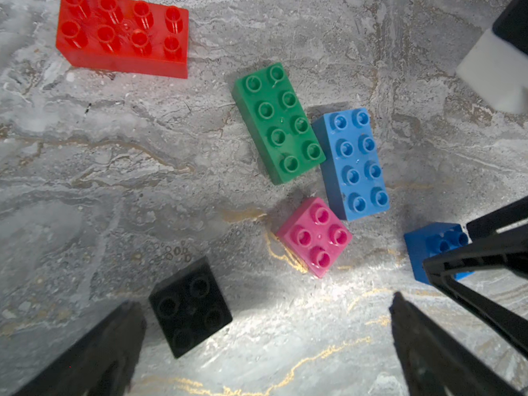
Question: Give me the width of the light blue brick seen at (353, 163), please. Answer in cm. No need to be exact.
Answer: roughly 4 cm

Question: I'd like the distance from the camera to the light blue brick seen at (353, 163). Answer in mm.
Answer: roughly 167 mm

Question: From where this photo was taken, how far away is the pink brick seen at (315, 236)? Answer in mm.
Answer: roughly 153 mm

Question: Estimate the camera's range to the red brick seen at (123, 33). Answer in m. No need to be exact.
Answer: roughly 0.14 m

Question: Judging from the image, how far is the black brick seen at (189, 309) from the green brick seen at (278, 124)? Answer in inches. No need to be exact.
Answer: roughly 4 in

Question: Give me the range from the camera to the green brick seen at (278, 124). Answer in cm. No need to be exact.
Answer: roughly 16 cm

